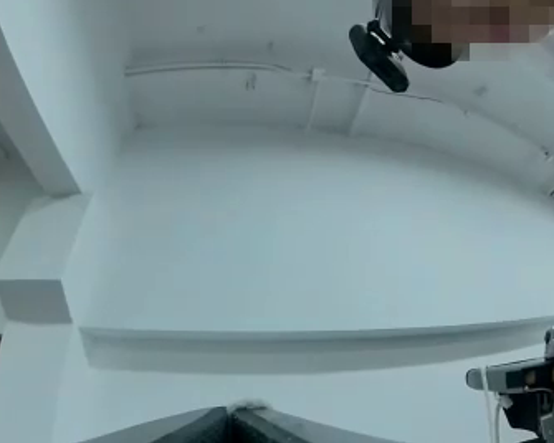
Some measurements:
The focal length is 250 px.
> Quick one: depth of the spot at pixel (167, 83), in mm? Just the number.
1712
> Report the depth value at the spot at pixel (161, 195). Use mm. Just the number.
1382
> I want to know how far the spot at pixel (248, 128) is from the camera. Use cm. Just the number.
202.0
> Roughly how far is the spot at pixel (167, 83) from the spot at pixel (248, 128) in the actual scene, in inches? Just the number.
27.6
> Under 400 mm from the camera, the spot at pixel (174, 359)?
no
